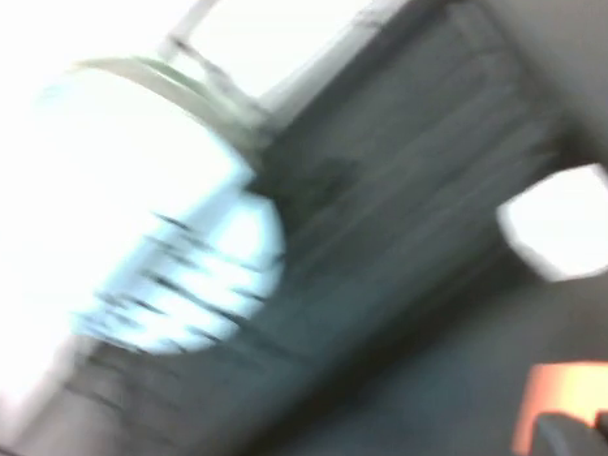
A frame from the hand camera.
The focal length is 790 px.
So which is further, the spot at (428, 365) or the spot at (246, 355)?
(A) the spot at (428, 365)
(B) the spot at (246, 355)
(B)
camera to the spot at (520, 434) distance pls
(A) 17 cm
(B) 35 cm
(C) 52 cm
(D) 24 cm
(B)
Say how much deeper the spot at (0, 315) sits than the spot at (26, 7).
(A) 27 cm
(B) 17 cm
(B)
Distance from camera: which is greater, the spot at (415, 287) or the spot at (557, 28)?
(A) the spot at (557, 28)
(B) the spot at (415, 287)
(A)
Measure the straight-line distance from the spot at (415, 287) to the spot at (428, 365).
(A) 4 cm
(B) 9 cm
(A)
